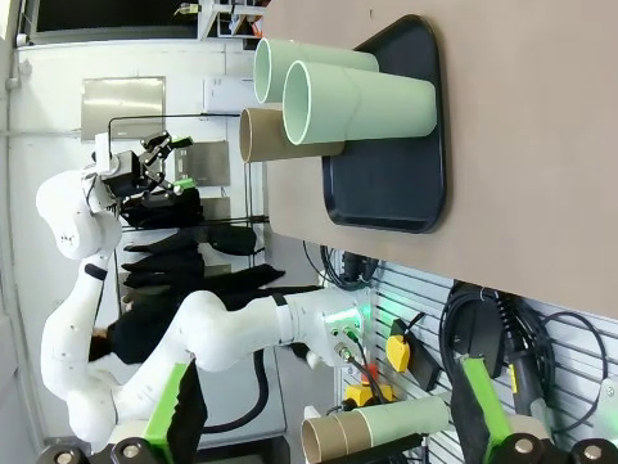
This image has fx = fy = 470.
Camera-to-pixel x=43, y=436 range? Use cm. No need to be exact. 367
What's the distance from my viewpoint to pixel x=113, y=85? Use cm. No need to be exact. 376
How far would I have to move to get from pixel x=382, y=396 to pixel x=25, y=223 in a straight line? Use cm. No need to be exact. 384
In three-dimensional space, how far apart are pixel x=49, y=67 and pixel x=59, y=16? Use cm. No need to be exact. 60
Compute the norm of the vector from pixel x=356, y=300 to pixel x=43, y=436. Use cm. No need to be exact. 419
